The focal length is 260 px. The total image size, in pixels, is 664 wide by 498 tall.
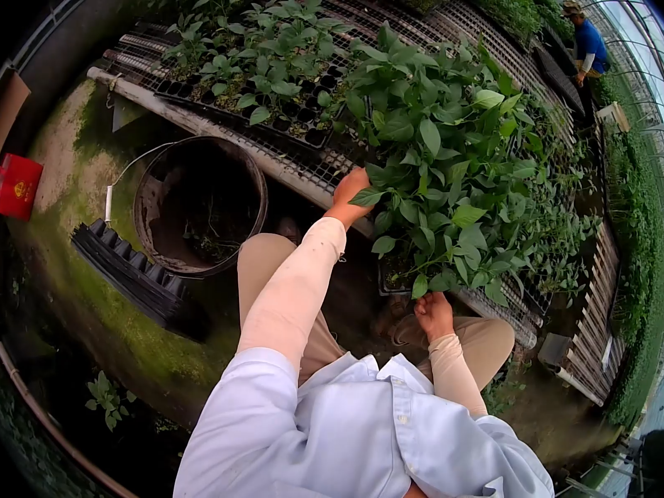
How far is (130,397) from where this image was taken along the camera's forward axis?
2.353 ft

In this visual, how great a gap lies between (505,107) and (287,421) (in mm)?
570

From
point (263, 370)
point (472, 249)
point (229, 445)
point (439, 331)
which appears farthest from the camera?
point (439, 331)

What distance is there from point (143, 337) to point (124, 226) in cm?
42.8

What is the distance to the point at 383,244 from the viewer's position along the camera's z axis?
465mm

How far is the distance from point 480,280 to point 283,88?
0.485m

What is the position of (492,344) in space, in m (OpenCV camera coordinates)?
(0.361, 0.216, 0.468)

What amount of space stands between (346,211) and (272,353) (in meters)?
0.245

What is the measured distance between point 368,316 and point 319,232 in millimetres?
572

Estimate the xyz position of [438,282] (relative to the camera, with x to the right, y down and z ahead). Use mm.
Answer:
(184, 59, 414)

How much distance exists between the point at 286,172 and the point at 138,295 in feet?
1.365

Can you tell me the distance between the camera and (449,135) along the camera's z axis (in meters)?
0.422

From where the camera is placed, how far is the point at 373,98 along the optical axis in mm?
420

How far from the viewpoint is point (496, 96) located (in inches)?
12.66

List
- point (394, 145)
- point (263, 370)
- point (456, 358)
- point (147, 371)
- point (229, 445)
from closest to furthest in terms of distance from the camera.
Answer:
point (229, 445) < point (263, 370) < point (456, 358) < point (394, 145) < point (147, 371)

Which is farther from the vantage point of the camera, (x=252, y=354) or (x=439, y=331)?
(x=439, y=331)

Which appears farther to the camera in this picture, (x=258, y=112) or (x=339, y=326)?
(x=339, y=326)

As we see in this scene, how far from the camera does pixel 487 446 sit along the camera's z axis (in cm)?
15.7

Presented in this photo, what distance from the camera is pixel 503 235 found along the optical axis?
42.1 cm

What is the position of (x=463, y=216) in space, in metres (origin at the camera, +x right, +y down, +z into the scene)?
(0.203, -0.052, 0.358)

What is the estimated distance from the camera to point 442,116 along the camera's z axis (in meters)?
0.337

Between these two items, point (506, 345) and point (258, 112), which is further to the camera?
point (506, 345)

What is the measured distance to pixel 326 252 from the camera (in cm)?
36.8
